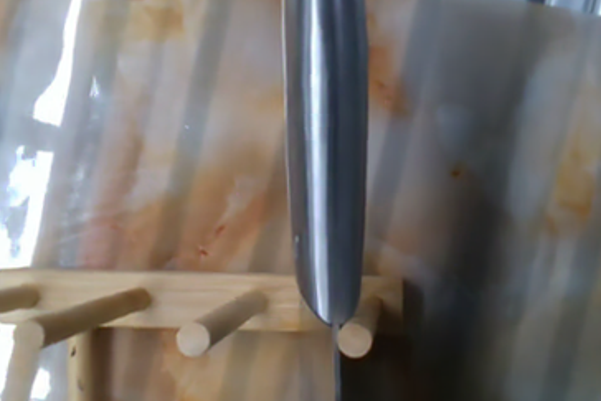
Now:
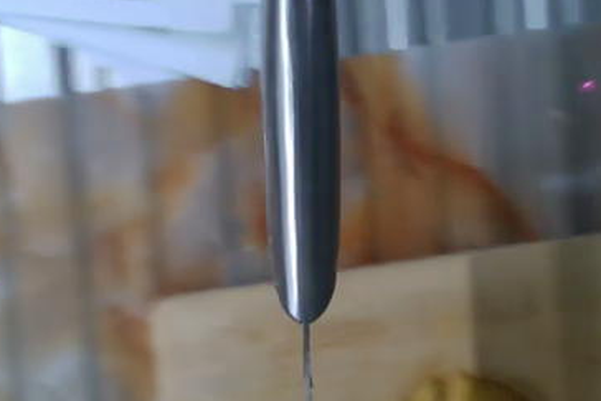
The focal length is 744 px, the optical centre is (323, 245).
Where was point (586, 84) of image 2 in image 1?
out of view
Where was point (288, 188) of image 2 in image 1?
moved
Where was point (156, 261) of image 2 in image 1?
out of view
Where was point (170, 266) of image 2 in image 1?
out of view
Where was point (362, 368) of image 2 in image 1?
out of view
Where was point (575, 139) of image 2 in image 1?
out of view
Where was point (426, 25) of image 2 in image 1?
out of view
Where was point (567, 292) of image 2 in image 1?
out of view
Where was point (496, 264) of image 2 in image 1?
out of view
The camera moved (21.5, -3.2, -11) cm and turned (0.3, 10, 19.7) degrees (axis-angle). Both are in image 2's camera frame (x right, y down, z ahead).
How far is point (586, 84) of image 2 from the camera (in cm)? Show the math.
In image 1: out of view, so can't triangulate
Depth ≈ 42.8 cm
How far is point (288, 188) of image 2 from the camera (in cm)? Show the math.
In image 1: it moved, so can't triangulate
Depth ≈ 15.3 cm
